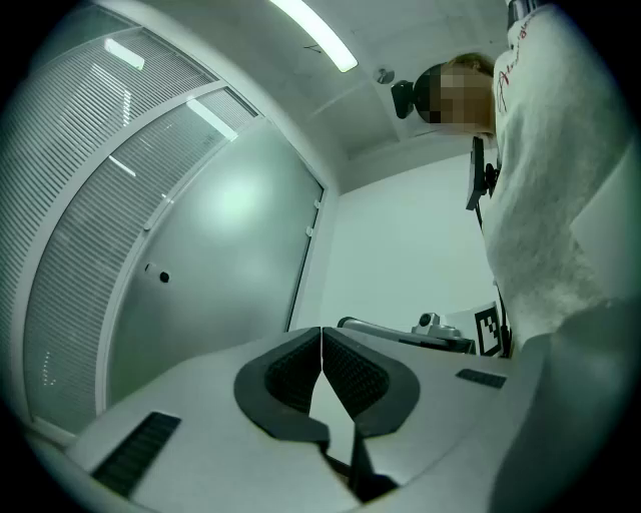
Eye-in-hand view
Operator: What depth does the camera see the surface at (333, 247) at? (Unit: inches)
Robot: 53.2
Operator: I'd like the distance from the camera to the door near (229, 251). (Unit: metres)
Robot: 0.692
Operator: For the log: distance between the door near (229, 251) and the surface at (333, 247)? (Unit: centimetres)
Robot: 86.9
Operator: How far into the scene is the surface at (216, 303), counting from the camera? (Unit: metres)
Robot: 0.606
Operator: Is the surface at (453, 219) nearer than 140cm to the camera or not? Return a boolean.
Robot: true
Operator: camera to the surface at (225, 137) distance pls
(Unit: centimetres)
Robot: 69.4
